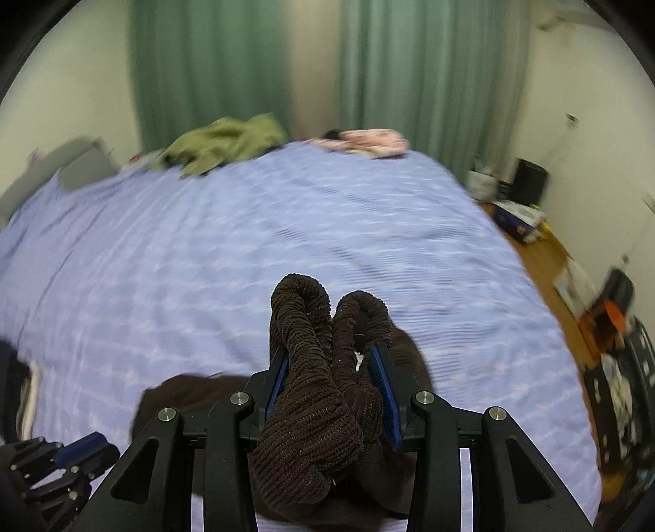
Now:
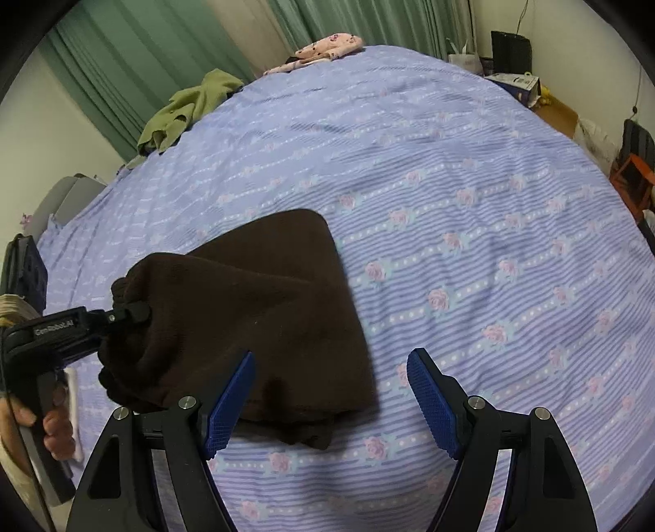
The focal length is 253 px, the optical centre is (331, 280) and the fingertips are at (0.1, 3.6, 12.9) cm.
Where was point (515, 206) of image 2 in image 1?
[491, 390]
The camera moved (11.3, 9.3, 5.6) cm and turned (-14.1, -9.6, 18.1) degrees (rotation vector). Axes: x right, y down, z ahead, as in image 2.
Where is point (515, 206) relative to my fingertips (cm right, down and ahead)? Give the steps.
Match in image 1: (491, 390)
Lens distortion: too large to triangulate
Depth by eye ≈ 22.1 cm
Right of the camera ≈ 20.8 cm
Down from the camera ≈ -8.5 cm
Offset = (right, down, depth) - fingertips = (20.8, -8.5, 22.1) - (0.1, 3.6, 12.9) = (20.7, -12.1, 9.2) cm
Between the fingers? no
